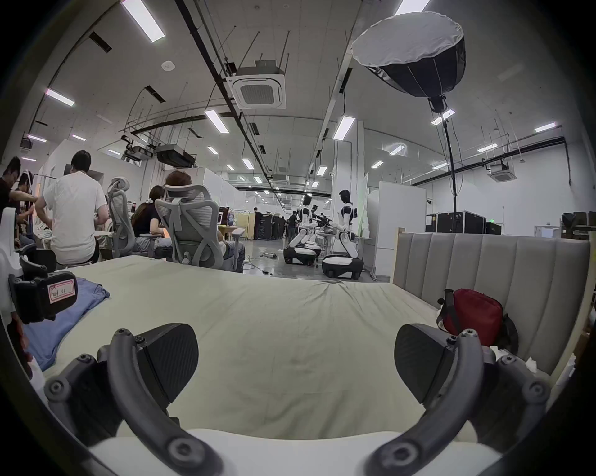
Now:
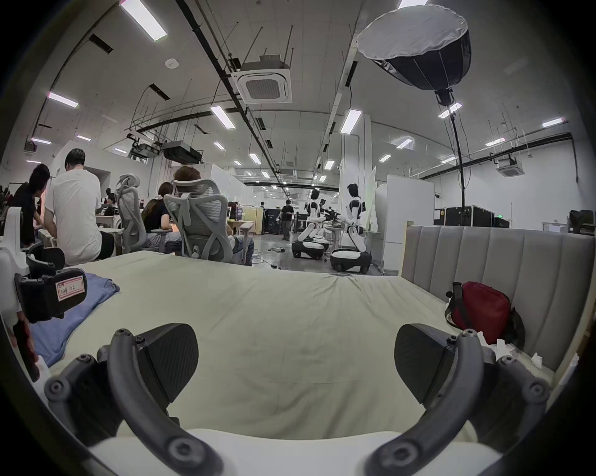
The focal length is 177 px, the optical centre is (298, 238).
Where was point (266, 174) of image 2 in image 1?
[259, 179]
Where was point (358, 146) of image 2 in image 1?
[351, 152]
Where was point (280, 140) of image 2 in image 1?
[273, 145]
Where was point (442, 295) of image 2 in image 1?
[433, 302]
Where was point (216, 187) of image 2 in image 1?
[207, 193]
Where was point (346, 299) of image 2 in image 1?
[337, 307]
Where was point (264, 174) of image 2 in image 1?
[256, 179]
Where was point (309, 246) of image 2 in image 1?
[300, 252]
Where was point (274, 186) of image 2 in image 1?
[266, 191]
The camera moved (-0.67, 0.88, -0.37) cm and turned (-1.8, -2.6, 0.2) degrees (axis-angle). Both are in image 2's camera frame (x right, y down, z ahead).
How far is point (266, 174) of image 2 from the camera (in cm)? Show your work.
In image 1: (259, 179)
Lens distortion: small
Corrected for the turn = (259, 179) rotated by (1.8, 2.6, -0.2) degrees = (267, 173)
Shift in x = 267 - 266 = 1 px, too small to triangulate
Depth: about 756.0 cm
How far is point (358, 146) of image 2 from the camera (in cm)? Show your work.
In image 1: (351, 152)
Lens distortion: too large to triangulate
Depth: about 547.2 cm
